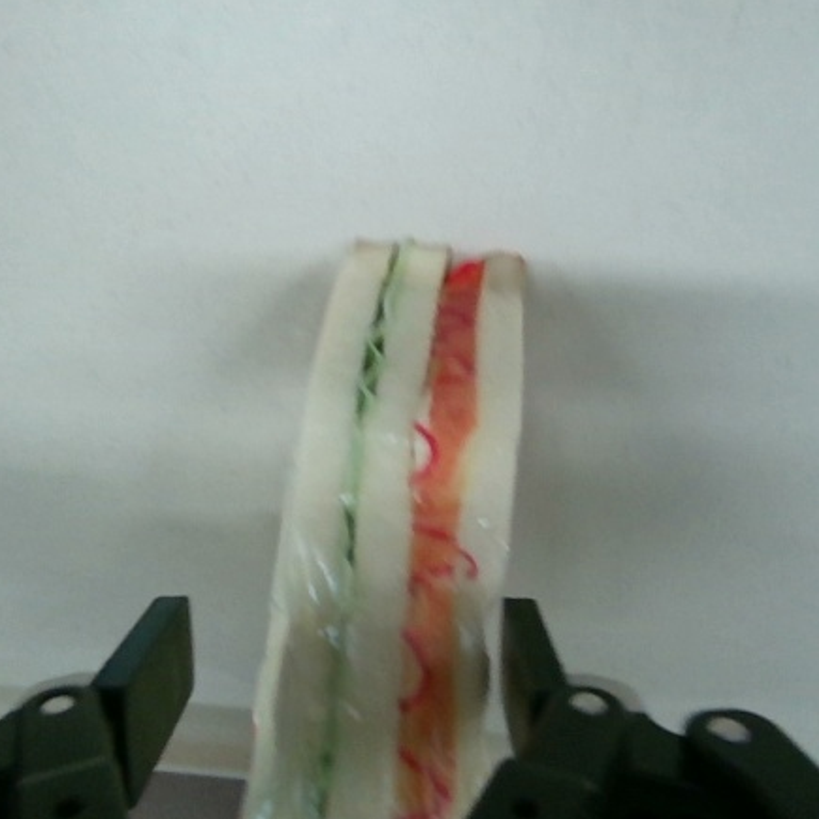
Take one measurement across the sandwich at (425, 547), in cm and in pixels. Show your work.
Actual size ≈ 4.7 cm
Endpoints: (282, 532), (506, 556)
Apparent size = √((506 - 282)² + (556 - 532)²) = 225 px
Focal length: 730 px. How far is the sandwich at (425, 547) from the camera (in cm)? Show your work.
Depth = focal length · actual size / apparent size = 730 · 4.7 / 225 = 15.2 cm
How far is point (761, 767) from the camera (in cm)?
9.5
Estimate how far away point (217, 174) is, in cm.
19.6
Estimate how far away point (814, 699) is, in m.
0.249
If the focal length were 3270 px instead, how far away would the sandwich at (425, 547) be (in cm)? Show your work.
Depth = focal length · actual size / apparent size = 3270 · 4.7 / 225 = 68.3 cm
